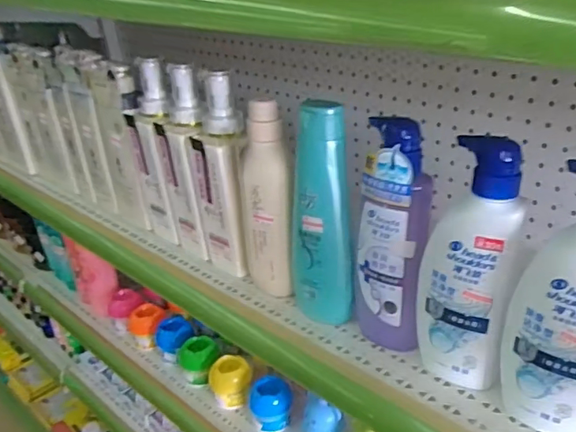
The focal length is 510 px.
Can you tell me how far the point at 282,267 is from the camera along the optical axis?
0.580 m

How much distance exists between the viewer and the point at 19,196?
1.030 metres

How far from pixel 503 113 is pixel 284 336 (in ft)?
1.265

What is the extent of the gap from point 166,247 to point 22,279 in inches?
29.96

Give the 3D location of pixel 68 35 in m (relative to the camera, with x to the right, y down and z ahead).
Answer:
(-0.475, -0.390, 1.247)

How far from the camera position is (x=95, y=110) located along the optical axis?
77.2 cm

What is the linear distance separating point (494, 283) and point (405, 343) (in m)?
0.128

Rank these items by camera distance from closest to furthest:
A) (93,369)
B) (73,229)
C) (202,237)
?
1. (202,237)
2. (73,229)
3. (93,369)

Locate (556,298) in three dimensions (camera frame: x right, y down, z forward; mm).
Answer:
(189, 57, 339)

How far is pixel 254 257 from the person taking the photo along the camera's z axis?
59.7cm

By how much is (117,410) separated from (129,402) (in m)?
0.065

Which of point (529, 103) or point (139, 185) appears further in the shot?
point (139, 185)

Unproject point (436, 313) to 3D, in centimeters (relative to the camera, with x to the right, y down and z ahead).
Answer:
(12.9, 8.4, 43.0)

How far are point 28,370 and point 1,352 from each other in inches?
6.31

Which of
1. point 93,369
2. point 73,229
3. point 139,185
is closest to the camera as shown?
point 139,185

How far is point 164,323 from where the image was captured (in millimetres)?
961

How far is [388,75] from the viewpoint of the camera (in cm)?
74.6

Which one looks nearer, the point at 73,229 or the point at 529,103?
the point at 529,103

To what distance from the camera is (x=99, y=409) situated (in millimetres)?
1362

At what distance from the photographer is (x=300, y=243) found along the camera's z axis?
529 millimetres

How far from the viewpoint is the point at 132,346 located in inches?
39.79

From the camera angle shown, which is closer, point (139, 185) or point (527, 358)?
point (527, 358)

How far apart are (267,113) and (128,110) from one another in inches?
9.78
